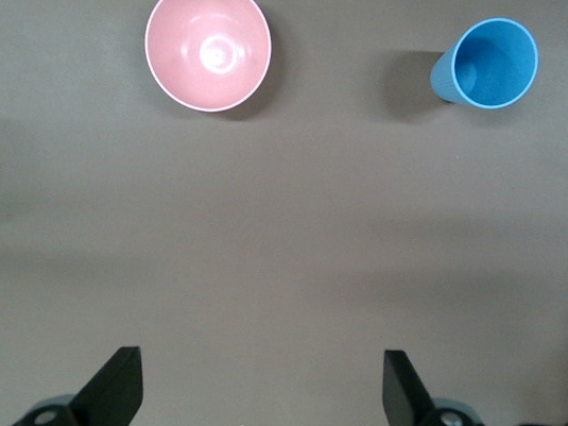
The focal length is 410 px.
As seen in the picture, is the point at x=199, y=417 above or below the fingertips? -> The point at x=199, y=417 appears below the fingertips in the picture.
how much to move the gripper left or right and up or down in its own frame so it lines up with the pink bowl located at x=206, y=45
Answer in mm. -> The gripper should go 87 millimetres to the left and 212 millimetres up.
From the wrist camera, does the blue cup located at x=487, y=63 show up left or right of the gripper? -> Right, I think.
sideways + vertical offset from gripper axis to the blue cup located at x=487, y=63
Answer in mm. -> Aligning the claw with the blue cup located at x=487, y=63 in the gripper's own frame takes 233 millimetres to the right and 188 millimetres up.
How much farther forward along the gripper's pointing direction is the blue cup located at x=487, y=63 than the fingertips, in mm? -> About 318 millimetres.
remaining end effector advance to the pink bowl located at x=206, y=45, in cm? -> Close to 34.0 centimetres.
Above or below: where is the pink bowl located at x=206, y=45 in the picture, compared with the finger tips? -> The pink bowl located at x=206, y=45 appears above the finger tips in the picture.
